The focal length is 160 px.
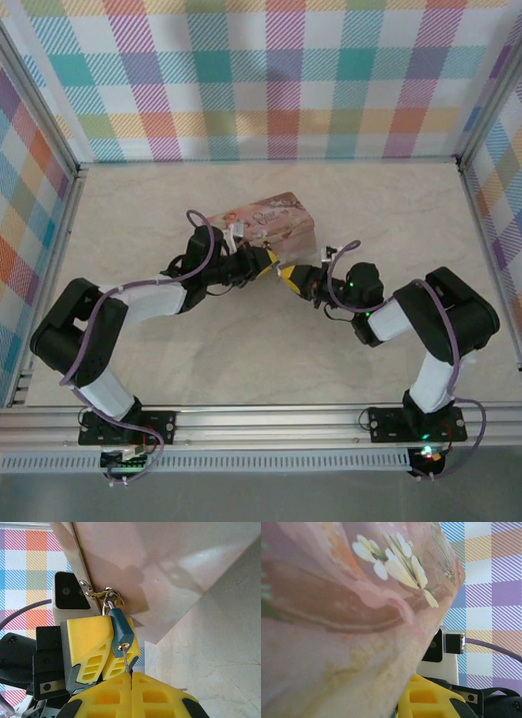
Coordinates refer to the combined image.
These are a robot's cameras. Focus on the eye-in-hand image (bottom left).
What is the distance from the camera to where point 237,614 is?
0.546 ft

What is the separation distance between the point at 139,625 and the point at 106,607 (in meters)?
0.062

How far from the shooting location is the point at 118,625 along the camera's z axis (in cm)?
9.9

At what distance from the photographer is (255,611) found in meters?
0.145

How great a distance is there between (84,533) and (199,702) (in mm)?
267

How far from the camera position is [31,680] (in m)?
0.207

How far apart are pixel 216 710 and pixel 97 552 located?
23.0 centimetres

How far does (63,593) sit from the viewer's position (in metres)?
0.168

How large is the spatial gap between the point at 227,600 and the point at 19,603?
2.560ft

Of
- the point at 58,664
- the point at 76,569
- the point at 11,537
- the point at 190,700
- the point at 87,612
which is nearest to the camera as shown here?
the point at 190,700

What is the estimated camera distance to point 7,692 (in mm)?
663

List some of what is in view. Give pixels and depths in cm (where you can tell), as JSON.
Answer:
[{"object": "padlock", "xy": [121, 629], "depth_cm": 9.6}, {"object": "thin metal key", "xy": [126, 663]}]

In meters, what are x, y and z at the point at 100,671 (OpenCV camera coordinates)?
(-0.022, 0.039, 0.124)

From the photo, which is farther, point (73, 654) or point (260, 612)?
point (260, 612)

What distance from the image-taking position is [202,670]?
233mm

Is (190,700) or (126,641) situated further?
(126,641)

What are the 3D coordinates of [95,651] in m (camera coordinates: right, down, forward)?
(-0.021, 0.020, 0.103)

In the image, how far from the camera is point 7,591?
0.687 meters
